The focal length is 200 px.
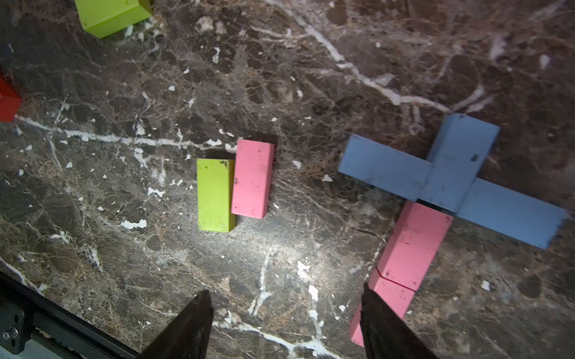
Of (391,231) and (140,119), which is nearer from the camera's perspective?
(391,231)

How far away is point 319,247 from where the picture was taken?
180mm

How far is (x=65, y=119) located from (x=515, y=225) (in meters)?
0.40

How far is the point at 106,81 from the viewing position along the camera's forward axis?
0.638ft

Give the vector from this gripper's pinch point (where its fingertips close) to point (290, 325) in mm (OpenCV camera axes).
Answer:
(5, 76, 98)

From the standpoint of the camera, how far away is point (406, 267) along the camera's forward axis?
6.13 inches

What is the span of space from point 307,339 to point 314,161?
15.7 centimetres

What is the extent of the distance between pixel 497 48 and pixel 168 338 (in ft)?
0.80

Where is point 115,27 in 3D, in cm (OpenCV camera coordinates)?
(-15.1, -13.1, 18.0)

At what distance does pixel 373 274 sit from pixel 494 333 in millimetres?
104

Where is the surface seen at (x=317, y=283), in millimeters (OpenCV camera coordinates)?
(30, 84, 184)

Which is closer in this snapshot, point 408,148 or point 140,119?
point 408,148

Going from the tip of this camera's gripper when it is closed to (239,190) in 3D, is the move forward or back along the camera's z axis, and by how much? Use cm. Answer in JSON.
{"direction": "forward", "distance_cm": 7.5}

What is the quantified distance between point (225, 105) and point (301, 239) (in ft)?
0.43

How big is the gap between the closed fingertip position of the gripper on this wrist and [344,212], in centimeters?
9.7

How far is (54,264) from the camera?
0.777ft

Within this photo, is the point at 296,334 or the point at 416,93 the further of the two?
the point at 296,334

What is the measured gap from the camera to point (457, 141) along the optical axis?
0.14m

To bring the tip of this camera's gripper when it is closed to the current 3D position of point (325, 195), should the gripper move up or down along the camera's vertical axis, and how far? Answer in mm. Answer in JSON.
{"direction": "up", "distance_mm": 41}

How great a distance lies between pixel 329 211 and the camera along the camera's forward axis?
0.17m

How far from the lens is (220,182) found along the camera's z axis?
172mm

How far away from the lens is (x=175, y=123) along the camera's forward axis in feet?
0.62

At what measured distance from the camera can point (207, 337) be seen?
0.295 ft

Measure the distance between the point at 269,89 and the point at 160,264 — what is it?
0.20 metres

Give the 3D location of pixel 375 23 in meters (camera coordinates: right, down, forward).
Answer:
(0.068, -0.112, 0.151)
